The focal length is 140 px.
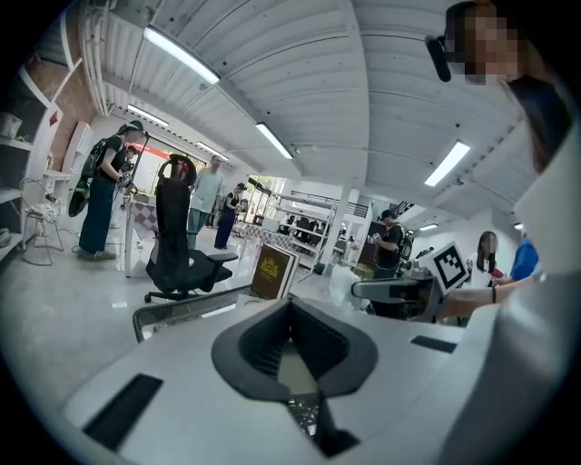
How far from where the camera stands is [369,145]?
7.010ft

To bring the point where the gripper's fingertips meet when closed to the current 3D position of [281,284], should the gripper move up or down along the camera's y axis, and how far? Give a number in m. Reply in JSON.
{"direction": "down", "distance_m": 0.160}

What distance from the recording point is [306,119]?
6.723ft

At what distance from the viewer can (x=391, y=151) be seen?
2.000 meters

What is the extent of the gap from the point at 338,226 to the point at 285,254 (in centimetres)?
350.7

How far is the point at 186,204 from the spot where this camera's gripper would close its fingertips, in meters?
0.721

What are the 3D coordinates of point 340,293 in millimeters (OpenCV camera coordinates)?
(86, 105, 211)

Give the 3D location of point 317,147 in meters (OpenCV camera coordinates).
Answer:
(0.586, -1.768, 2.592)

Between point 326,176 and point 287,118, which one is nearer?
point 287,118

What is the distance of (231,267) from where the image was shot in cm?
239.2

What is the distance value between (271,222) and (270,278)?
2171 mm

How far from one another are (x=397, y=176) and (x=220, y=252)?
4.511 meters

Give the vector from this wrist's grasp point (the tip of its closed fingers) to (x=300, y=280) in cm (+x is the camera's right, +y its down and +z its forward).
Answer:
(21.1, 95.1, 262.1)

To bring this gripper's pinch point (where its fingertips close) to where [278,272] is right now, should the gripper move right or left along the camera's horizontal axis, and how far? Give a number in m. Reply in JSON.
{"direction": "left", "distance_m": 0.053}

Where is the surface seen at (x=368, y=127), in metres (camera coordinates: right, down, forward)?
(1.134, -1.501, 1.536)

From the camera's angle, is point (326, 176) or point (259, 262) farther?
point (326, 176)

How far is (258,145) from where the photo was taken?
343.4 centimetres

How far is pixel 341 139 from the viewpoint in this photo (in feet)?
7.482

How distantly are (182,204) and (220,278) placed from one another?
63.4 cm

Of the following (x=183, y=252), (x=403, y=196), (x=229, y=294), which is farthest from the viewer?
(x=403, y=196)

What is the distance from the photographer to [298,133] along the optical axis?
2527 millimetres

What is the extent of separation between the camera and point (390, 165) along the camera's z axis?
2.395 metres

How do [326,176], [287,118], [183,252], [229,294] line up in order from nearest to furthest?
1. [229,294]
2. [183,252]
3. [287,118]
4. [326,176]

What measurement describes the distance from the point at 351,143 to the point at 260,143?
229.6cm

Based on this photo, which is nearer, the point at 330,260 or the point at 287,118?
the point at 287,118

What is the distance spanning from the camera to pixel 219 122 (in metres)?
2.575

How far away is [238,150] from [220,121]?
4.143ft
